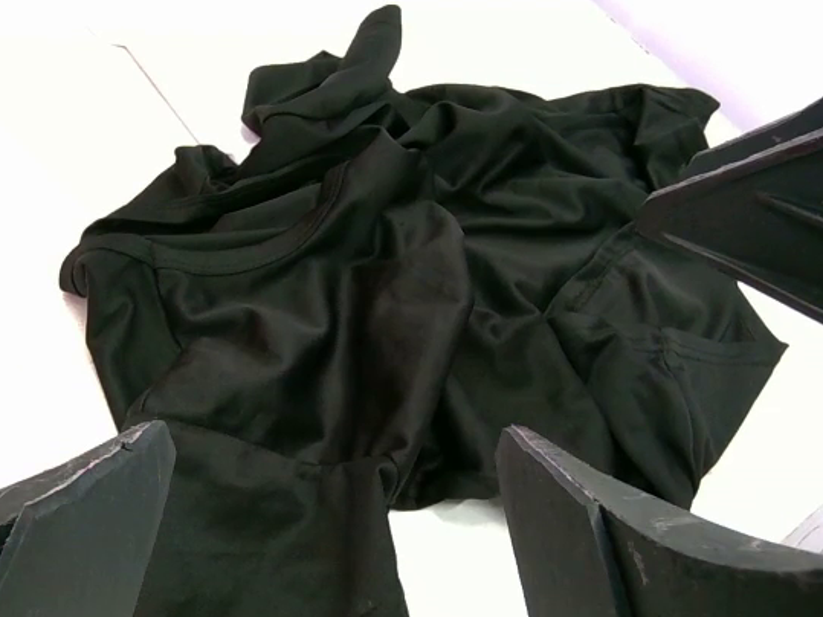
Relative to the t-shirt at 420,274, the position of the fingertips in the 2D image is lower.
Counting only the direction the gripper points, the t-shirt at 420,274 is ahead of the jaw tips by 0.174 metres.
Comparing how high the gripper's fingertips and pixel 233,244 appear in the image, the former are lower.
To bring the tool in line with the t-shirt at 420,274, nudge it right.
